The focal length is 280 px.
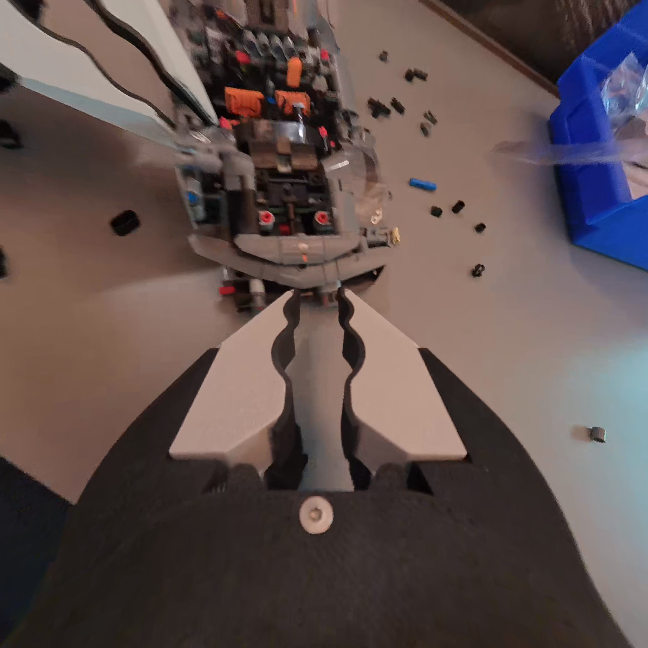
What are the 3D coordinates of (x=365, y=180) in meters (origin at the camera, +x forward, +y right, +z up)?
(0.173, 0.025, 0.089)

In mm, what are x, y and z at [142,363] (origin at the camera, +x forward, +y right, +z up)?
(149, -97, -21)

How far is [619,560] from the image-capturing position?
181mm

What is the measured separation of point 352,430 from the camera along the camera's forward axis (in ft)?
0.239

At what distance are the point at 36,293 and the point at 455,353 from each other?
25.2cm

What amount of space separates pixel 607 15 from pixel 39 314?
0.583 m

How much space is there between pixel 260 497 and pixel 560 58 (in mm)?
552

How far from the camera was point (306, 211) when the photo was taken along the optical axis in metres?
0.154

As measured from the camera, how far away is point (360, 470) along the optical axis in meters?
0.159

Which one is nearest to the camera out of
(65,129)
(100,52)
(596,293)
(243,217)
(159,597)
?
(159,597)

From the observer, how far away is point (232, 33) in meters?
0.160

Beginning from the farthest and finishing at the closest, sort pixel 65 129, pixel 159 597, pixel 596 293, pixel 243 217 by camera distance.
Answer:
pixel 596 293, pixel 65 129, pixel 243 217, pixel 159 597

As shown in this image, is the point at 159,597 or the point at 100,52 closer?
the point at 159,597

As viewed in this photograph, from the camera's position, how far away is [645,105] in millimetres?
268

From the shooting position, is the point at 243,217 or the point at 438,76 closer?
the point at 243,217

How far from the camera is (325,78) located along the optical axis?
18.8cm

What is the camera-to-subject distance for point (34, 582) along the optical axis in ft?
0.767

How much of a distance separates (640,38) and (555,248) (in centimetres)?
21.8

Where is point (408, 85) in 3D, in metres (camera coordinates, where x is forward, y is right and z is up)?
(0.287, 0.087, 0.245)

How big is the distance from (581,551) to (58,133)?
1.373ft

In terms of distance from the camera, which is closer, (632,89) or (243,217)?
(243,217)

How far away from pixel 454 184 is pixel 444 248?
0.074m

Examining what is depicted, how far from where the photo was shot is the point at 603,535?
0.604 feet
